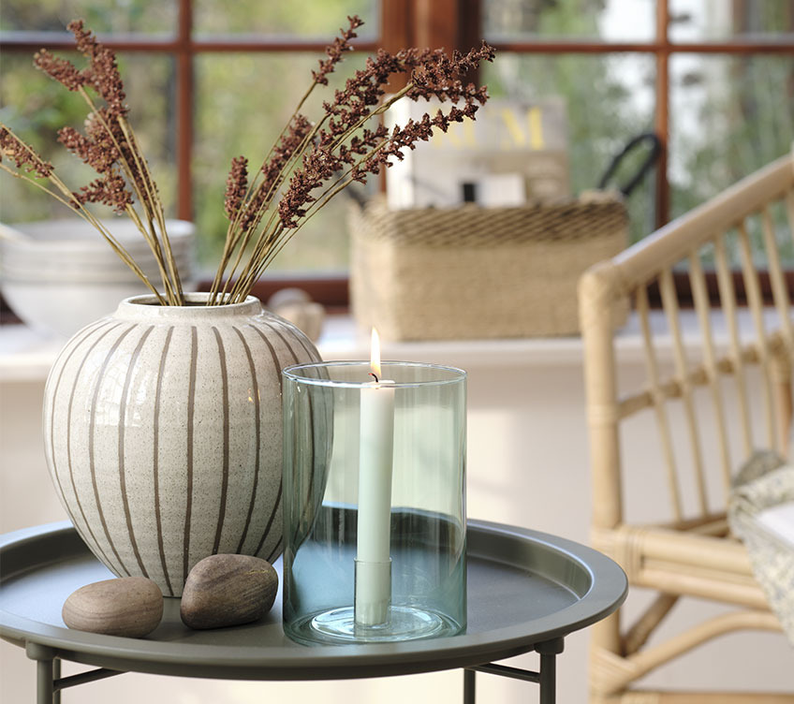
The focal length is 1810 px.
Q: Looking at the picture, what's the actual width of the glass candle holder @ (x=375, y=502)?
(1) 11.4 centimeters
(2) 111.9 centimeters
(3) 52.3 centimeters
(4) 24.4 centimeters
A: 1
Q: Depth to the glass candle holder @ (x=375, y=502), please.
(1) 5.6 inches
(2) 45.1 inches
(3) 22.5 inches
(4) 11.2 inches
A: 2
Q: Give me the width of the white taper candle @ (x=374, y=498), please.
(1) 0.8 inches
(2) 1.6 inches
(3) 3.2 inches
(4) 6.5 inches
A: 1
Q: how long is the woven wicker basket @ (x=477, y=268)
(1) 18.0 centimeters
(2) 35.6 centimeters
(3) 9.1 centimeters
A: 2
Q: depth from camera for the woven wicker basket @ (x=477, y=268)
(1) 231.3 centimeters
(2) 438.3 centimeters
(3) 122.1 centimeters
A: 1
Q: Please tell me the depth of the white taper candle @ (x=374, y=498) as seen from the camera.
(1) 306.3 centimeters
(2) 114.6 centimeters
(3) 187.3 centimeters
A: 2
